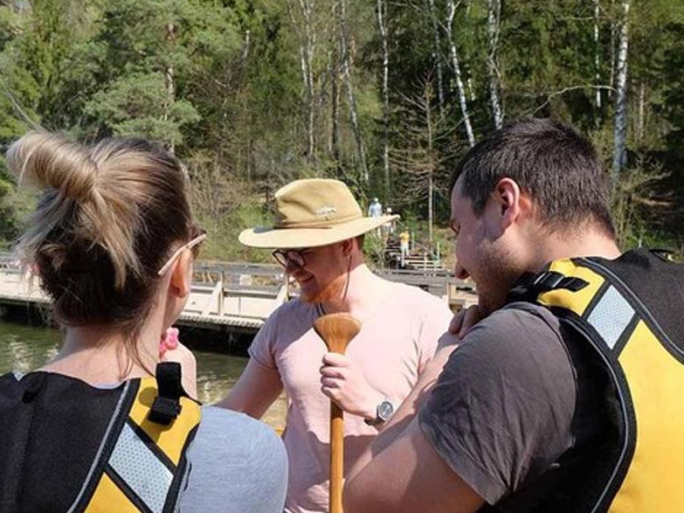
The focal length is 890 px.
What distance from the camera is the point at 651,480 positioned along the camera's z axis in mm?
1368

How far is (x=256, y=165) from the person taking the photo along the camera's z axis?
35.1m

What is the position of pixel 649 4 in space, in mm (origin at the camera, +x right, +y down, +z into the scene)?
(8820, -7222, 25752)

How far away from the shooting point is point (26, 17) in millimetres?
45636

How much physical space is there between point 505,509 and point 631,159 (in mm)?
27983

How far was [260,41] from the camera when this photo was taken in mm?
35202

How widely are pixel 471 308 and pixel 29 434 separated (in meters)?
0.83

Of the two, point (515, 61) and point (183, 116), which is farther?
point (183, 116)

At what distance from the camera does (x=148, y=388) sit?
1.30m

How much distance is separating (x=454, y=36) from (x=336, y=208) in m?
27.7

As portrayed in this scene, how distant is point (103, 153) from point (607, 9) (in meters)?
26.4

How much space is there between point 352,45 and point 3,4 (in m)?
25.6

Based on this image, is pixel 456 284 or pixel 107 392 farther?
pixel 456 284

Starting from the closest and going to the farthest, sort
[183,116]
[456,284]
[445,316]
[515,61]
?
[445,316]
[456,284]
[515,61]
[183,116]

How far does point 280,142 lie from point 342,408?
3311 cm

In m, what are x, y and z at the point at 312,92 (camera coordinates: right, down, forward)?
(-1.10, -6.08, 32.83)

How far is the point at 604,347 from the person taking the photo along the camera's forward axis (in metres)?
1.36

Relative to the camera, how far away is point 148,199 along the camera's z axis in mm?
1441

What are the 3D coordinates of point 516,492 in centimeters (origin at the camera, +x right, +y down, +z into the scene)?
(27, 36, 138)

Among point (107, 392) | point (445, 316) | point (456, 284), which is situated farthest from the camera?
point (456, 284)

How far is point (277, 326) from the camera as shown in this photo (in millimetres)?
2757

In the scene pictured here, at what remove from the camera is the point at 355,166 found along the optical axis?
32153mm

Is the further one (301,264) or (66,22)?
(66,22)
